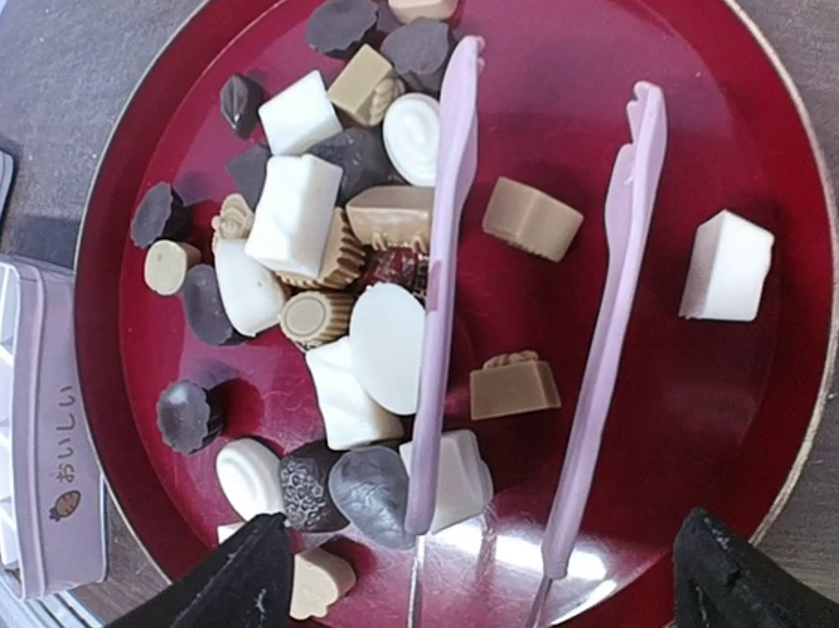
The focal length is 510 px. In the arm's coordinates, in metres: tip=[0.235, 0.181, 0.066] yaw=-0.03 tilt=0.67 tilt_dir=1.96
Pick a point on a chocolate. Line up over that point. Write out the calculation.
Chocolate: pixel (160, 217)
Spot straight below the gripper: (537, 485)
Offset right in the picture ≈ -0.149 m
Offset up in the picture ≈ 0.097 m
Picture right, in the arm's axes = (cos(yaw), sin(yaw)) = (cos(-0.03), sin(-0.03)) = (1.000, -0.030)
Picture up, in the arm's axes = (-sin(yaw), cos(yaw)) = (0.030, 1.000)
Move = offset right · picture right + offset up · picture up = -0.149 · (1.000, -0.030) + 0.097 · (0.030, 1.000) = (-0.146, 0.101) m
Target = tip + move = (0.235, 0.181) + (-0.146, 0.101) = (0.089, 0.282) m
Distance to move = √((-0.146)² + 0.101²) = 0.178 m
Lined up before moving (within 0.02 m)? 0.178 ≥ 0.02, so no
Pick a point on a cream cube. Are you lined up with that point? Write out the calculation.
Cream cube: pixel (729, 269)
Spot straight below the gripper: (537, 485)
Offset right in the picture ≈ 0.055 m
Offset up in the picture ≈ 0.058 m
Picture right, in the arm's axes = (cos(yaw), sin(yaw)) = (cos(-0.03), sin(-0.03)) = (1.000, -0.030)
Picture up, in the arm's axes = (-sin(yaw), cos(yaw)) = (0.030, 1.000)
Move = offset right · picture right + offset up · picture up = 0.055 · (1.000, -0.030) + 0.058 · (0.030, 1.000) = (0.057, 0.056) m
Target = tip + move = (0.235, 0.181) + (0.057, 0.056) = (0.292, 0.237) m
Distance to move = √(0.057² + 0.056²) = 0.080 m
Lined up (within 0.02 m)? 0.080 ≥ 0.02, so no
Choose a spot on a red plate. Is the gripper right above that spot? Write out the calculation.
Red plate: pixel (587, 8)
Spot straight below the gripper: (537, 485)
Offset right in the picture ≈ 0.026 m
Offset up in the picture ≈ 0.159 m
Picture right, in the arm's axes = (cos(yaw), sin(yaw)) = (cos(-0.03), sin(-0.03)) = (1.000, -0.030)
Picture up, in the arm's axes = (-sin(yaw), cos(yaw)) = (0.030, 1.000)
Move = offset right · picture right + offset up · picture up = 0.026 · (1.000, -0.030) + 0.159 · (0.030, 1.000) = (0.031, 0.158) m
Target = tip + move = (0.235, 0.181) + (0.031, 0.158) = (0.266, 0.339) m
Distance to move = √(0.031² + 0.158²) = 0.161 m
Lined up (within 0.02 m)? 0.161 ≥ 0.02, so no
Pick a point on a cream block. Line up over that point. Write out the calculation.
Cream block: pixel (296, 204)
Spot straight below the gripper: (537, 485)
Offset right in the picture ≈ -0.062 m
Offset up in the picture ≈ 0.085 m
Picture right, in the arm's axes = (cos(yaw), sin(yaw)) = (cos(-0.03), sin(-0.03)) = (1.000, -0.030)
Picture up, in the arm's axes = (-sin(yaw), cos(yaw)) = (0.030, 1.000)
Move = offset right · picture right + offset up · picture up = -0.062 · (1.000, -0.030) + 0.085 · (0.030, 1.000) = (-0.059, 0.087) m
Target = tip + move = (0.235, 0.181) + (-0.059, 0.087) = (0.176, 0.268) m
Distance to move = √((-0.059)² + 0.087²) = 0.105 m
Lined up before moving (within 0.02 m)? 0.105 ≥ 0.02, so no
